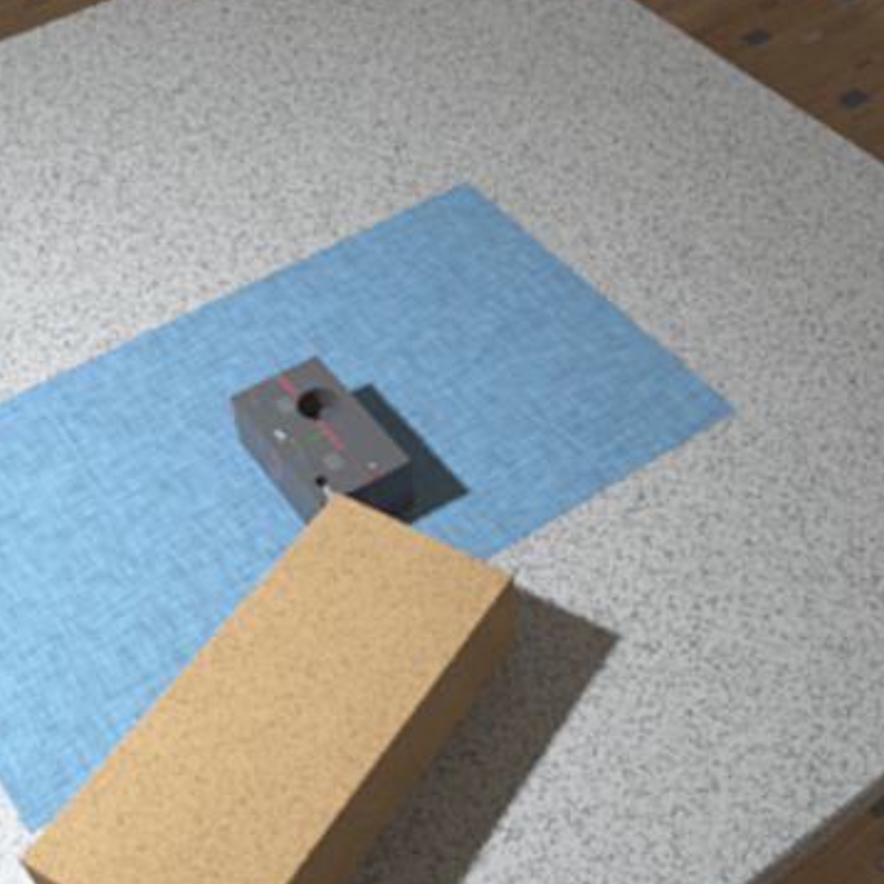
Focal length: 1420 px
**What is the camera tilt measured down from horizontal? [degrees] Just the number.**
48

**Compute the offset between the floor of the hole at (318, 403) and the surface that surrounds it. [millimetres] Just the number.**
16

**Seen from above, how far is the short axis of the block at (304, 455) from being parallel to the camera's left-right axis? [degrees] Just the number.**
31

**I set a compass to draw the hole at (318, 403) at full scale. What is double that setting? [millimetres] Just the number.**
25

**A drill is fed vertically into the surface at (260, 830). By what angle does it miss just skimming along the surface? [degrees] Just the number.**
90

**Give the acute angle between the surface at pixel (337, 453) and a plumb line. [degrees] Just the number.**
90

